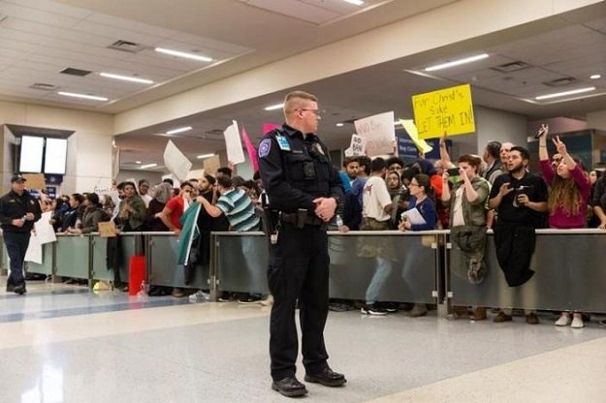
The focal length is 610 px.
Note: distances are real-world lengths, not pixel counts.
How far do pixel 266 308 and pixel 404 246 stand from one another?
176cm

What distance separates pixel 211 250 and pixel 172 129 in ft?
31.7

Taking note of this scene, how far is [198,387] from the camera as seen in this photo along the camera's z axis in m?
3.31

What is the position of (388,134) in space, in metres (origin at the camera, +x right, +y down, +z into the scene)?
(1.01, -0.79, 7.18)

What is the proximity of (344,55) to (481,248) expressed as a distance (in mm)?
6023

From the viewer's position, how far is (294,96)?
347 centimetres

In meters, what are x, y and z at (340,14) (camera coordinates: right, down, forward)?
(0.59, -2.91, 9.43)

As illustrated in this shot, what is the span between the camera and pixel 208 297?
778cm

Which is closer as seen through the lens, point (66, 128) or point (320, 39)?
point (320, 39)

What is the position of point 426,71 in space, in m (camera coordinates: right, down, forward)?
(2.26, -2.39, 11.16)

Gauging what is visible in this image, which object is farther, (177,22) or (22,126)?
(22,126)

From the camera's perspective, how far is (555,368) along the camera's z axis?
3660mm

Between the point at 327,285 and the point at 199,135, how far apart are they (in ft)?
50.1

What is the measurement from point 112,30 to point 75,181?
283 inches

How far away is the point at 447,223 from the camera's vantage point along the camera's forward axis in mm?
6434

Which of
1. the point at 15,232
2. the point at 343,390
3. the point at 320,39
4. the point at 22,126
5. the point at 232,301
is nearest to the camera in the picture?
the point at 343,390

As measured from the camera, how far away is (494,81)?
12.3 meters

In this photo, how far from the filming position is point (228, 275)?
24.1 feet

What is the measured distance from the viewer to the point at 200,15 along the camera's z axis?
9.37m

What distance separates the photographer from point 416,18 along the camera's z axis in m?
9.55

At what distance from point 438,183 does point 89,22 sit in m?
6.27

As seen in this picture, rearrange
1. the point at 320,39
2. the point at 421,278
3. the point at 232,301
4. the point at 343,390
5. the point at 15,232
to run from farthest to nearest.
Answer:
the point at 320,39
the point at 15,232
the point at 232,301
the point at 421,278
the point at 343,390

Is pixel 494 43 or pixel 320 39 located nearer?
pixel 494 43
